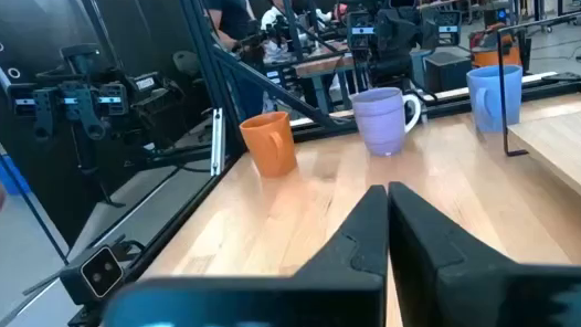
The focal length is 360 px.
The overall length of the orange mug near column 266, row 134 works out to 11.6 cm.
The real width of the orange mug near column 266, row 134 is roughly 7.7 cm.
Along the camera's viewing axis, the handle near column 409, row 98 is 62.3 cm out.
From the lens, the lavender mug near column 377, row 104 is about 57.0 cm away.
